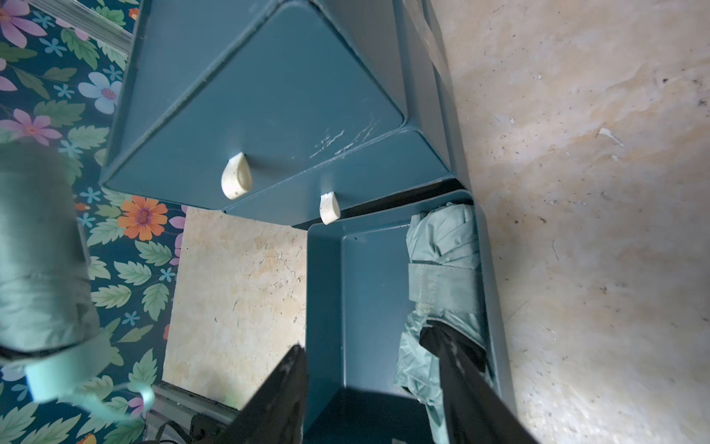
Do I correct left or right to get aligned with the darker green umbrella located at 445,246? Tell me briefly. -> Going by the photo, right.
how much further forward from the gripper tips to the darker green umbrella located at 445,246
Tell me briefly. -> Roughly 0.104m ahead of the tips.
